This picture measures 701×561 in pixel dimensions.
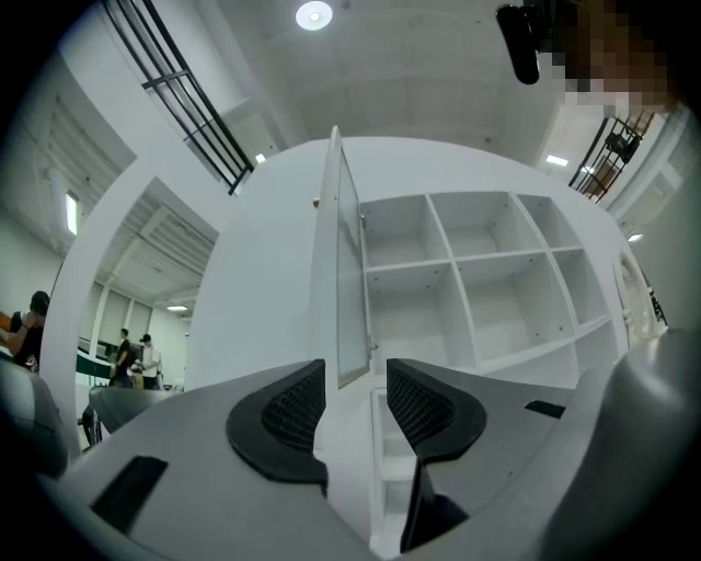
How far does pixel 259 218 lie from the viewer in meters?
1.159

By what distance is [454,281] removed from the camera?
1.469 feet

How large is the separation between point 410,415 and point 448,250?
0.502 metres

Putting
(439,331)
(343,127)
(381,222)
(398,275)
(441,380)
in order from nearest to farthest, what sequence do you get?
(441,380)
(398,275)
(439,331)
(381,222)
(343,127)

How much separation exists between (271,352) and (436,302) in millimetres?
769

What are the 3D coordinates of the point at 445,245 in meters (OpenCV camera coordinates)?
(0.287, -0.108, 0.479)

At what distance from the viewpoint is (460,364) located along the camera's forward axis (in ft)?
1.385

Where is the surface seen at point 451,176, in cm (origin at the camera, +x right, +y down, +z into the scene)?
(66.8, -70.9, 93.0)

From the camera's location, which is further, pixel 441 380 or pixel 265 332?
pixel 265 332

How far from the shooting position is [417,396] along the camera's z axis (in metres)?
0.065

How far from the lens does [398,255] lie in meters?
0.755

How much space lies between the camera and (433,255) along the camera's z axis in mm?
611

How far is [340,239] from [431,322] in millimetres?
524

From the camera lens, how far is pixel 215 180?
45.90 inches

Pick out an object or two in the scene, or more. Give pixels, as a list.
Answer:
- door (348, 274)

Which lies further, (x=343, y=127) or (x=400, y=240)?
(x=343, y=127)

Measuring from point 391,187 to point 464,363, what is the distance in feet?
3.354

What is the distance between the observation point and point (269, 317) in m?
0.772
